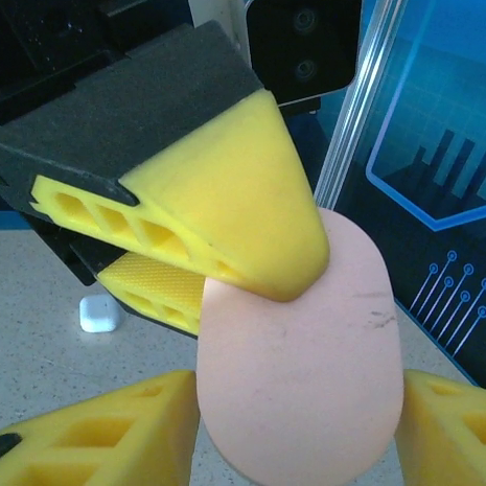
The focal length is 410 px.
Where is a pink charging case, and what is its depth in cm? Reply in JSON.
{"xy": [303, 328], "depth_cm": 8.2}
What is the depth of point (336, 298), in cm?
8.5
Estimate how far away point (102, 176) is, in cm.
7.1
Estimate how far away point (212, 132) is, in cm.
7.5
